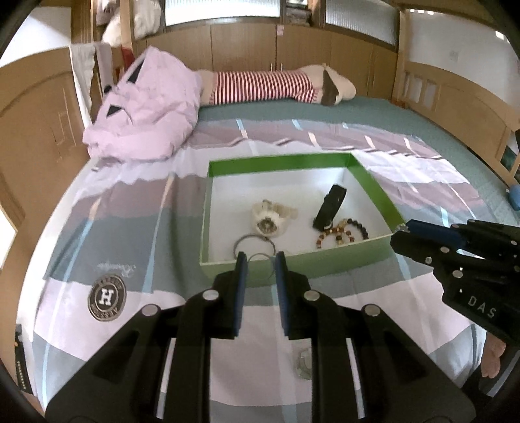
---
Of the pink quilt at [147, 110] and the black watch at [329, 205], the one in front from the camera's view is the black watch.
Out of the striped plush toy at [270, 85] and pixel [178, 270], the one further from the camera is the striped plush toy at [270, 85].
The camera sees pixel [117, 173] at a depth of 46 cm.
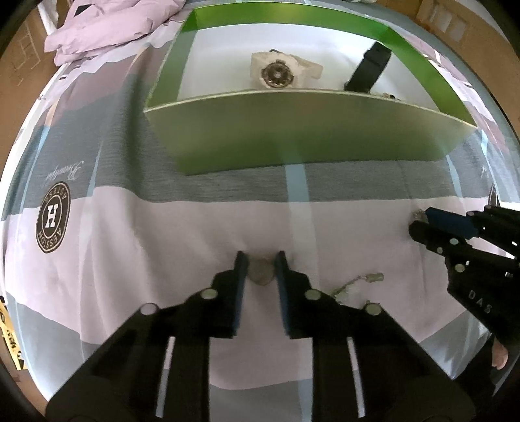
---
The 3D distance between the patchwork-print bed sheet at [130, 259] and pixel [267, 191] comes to 11 cm.
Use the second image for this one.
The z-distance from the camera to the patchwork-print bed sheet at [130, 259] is 11 cm.
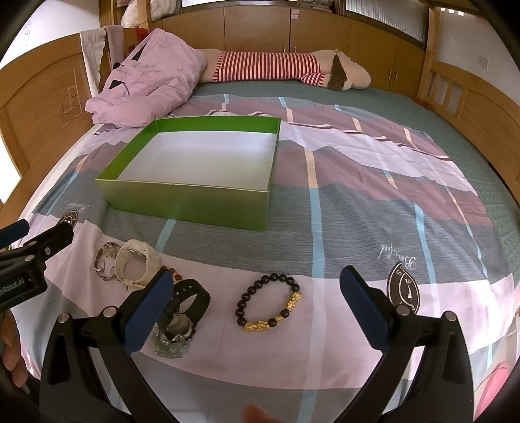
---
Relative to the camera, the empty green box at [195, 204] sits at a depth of 24 cm.
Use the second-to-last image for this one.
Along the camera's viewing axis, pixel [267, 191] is 14 cm out.
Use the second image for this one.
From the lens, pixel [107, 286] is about 10 cm away.
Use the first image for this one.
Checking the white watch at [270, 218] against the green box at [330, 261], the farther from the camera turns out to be the white watch.
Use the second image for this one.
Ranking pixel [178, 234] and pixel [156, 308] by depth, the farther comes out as pixel [178, 234].
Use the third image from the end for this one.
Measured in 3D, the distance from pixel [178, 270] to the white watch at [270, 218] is 15 cm.
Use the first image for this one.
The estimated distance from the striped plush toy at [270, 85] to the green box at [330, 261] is 93 cm.
